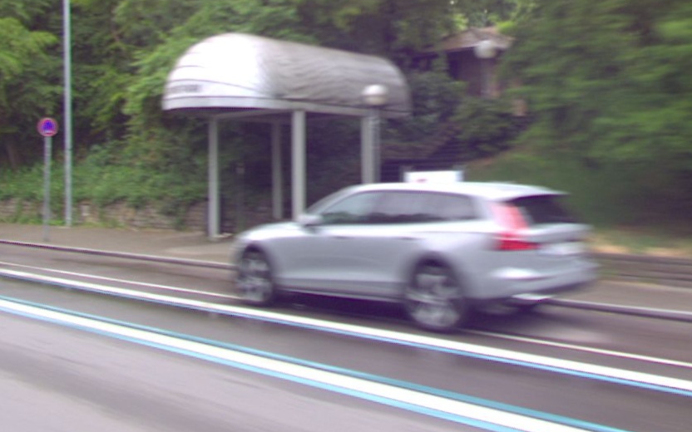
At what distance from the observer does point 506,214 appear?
8028mm

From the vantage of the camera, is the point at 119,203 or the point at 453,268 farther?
the point at 119,203

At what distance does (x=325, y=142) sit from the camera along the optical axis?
24311mm

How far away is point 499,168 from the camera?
20.0m

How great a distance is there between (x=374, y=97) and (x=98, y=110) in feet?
54.0

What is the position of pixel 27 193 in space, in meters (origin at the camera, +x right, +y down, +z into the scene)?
(-10.70, -0.79, 29.10)

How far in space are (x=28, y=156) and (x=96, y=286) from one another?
27655 mm

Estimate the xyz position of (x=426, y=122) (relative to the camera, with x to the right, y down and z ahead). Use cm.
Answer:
(250, -279, 2531)

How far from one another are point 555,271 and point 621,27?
435 cm

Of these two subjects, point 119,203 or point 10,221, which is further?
point 10,221

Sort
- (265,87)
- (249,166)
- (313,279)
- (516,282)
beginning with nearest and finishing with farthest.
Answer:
(516,282), (313,279), (265,87), (249,166)

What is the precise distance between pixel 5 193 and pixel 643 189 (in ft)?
75.7

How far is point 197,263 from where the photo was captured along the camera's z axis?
51.9ft

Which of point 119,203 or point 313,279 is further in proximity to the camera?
point 119,203

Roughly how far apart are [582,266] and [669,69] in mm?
3676

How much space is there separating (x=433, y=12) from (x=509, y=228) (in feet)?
56.4

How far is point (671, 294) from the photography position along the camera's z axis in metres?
10.3

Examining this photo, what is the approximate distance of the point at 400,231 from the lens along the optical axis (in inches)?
345

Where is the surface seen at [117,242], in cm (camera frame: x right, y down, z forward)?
(-577, 63, 2184)

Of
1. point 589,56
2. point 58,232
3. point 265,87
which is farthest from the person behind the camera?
point 58,232

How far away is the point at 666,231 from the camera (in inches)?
514

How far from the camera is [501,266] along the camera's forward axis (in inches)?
311

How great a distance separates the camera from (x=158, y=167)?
90.1 feet
